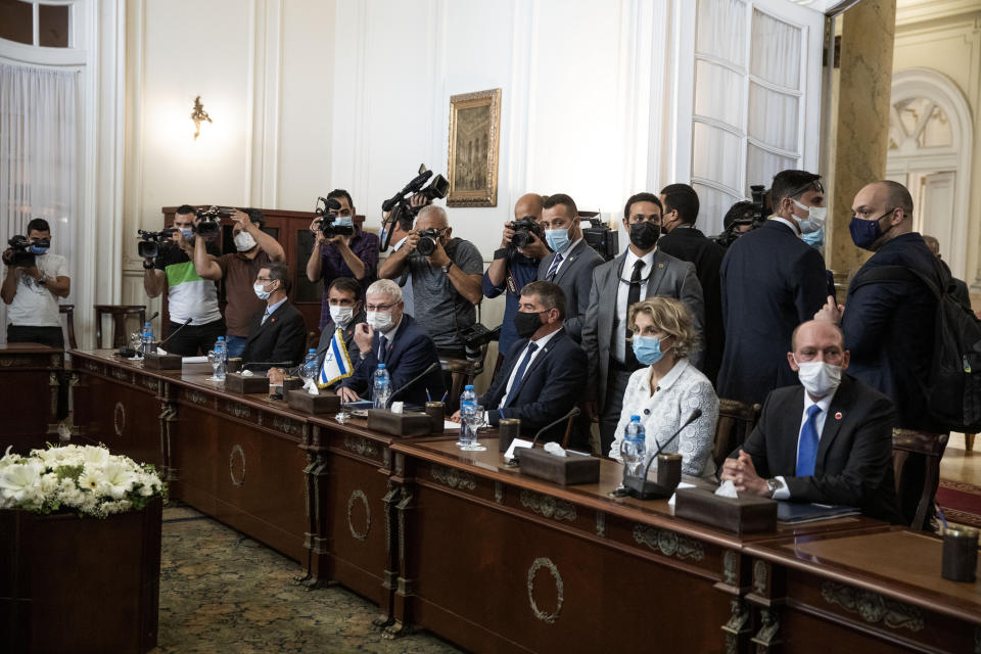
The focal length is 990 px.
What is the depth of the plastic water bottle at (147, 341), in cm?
589.1
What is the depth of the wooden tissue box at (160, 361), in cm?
562.1
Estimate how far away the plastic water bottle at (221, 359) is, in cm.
529.7
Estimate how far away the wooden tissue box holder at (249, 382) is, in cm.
478.1
